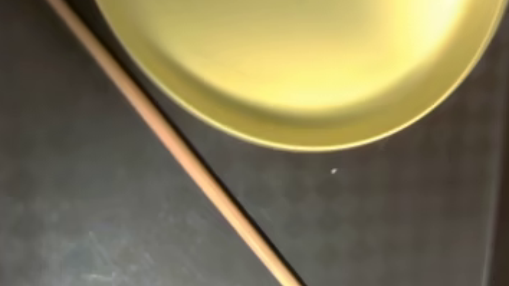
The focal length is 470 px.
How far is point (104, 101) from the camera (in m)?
0.189
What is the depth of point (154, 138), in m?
0.198
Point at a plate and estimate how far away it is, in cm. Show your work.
Position in the image: (306, 28)
Opposite edges: (117, 35), (491, 35)
Size in the image = 491 - 117 = 374 px
Physical size: about 16.8 cm
Distance from the camera = focal length * physical size / size in the image = 470 * 16.8 / 374 = 21.1 cm
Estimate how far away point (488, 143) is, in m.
0.253
